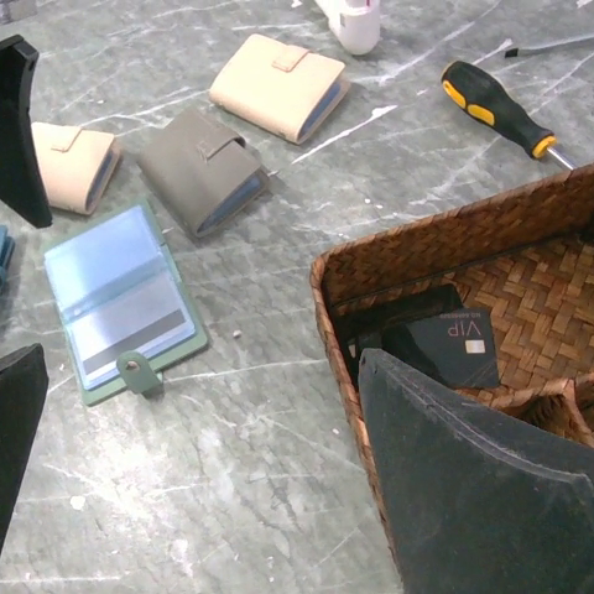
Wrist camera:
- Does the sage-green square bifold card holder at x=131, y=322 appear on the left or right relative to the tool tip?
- From what I can see, left.
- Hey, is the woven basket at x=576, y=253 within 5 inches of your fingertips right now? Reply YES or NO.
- NO
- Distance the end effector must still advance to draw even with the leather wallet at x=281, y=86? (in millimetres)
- Something like 353 millimetres.
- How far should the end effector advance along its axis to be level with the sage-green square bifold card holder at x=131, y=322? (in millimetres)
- 167 millimetres or so.
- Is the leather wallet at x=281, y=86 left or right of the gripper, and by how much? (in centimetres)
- 5.7 centimetres right, approximately.
